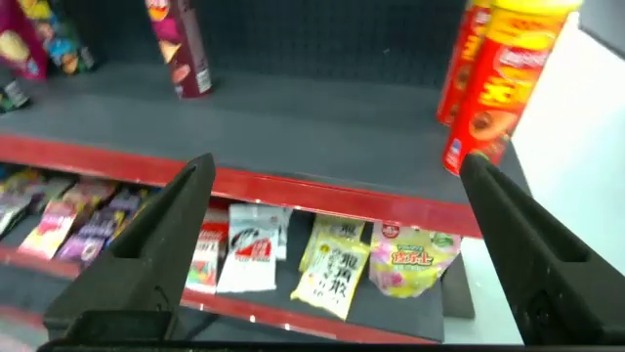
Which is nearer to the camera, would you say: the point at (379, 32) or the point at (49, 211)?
point at (379, 32)
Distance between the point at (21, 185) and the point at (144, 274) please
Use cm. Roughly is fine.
129
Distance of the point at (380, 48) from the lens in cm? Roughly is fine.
58
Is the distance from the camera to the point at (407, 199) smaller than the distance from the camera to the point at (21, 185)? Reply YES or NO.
YES
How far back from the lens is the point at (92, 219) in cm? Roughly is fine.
91
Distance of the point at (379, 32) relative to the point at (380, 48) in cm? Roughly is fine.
3
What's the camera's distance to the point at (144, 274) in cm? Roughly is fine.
7
